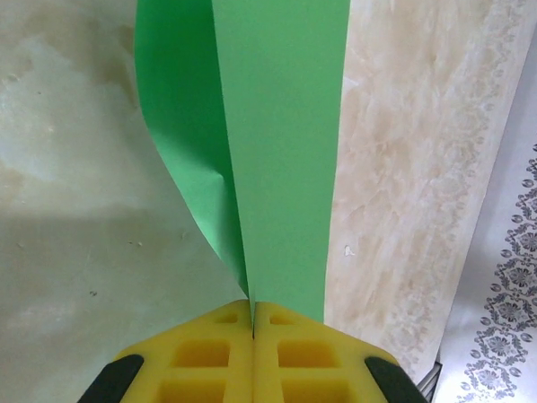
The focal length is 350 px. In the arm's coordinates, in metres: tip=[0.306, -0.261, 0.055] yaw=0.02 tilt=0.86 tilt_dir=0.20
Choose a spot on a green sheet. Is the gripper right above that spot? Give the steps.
Green sheet: at (240, 50)
Where the gripper would land: (163, 267)
Offset right in the picture ~ 0.021 m
Offset up in the picture ~ 0.068 m
Picture right, in the arm's axes = (cos(yaw), sin(yaw)) = (cos(0.02), sin(0.02)) = (1.000, 0.020)
Picture up, in the arm's axes = (-sin(yaw), cos(yaw)) = (-0.020, 1.000)
Move = offset right * picture right + offset up * picture up = 0.021 * (1.000, 0.020) + 0.068 * (-0.020, 1.000) = (0.020, 0.068) m
Target = tip + move = (0.306, -0.261) + (0.020, 0.068) = (0.326, -0.193) m
Length of the move = sqrt(0.020**2 + 0.068**2) = 0.071 m
Lined up (within 0.02 m)? 0.071 >= 0.02, so no
